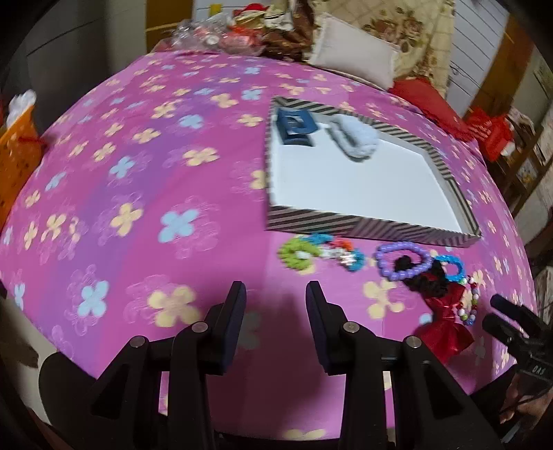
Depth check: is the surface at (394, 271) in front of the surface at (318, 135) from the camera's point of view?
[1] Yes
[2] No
1
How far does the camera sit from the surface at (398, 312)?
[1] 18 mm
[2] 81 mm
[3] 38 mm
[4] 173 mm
4
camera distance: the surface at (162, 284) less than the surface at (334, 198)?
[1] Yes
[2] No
1
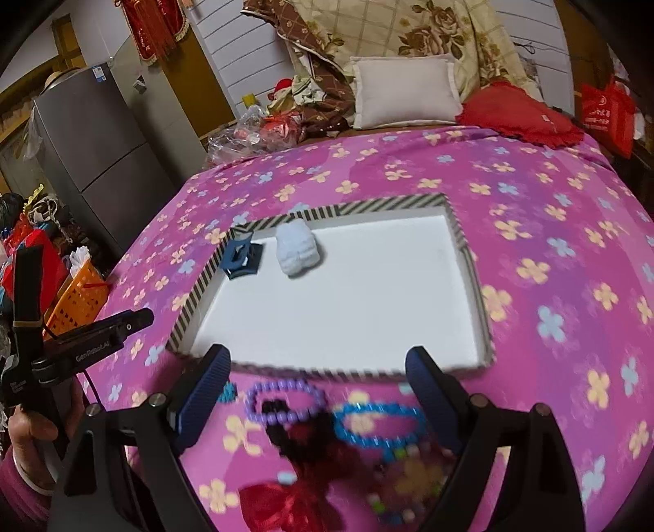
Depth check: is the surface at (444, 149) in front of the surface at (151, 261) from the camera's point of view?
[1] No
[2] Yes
2
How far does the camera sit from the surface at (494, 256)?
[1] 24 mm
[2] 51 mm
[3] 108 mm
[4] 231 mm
4
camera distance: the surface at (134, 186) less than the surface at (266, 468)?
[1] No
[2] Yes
1
